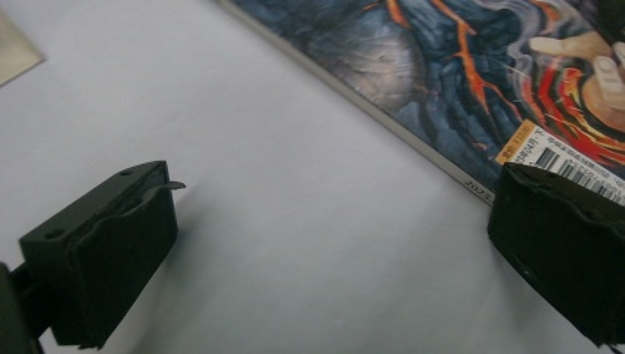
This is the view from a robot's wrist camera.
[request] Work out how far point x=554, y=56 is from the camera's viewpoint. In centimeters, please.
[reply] 12.3 centimeters
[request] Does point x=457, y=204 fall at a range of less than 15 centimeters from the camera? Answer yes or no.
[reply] yes
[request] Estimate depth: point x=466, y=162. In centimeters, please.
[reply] 10.4 centimeters
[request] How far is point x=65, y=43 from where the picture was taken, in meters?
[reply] 0.125 meters
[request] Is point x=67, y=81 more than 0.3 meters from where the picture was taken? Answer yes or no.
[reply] no
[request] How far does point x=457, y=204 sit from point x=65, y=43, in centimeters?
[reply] 15.8 centimeters
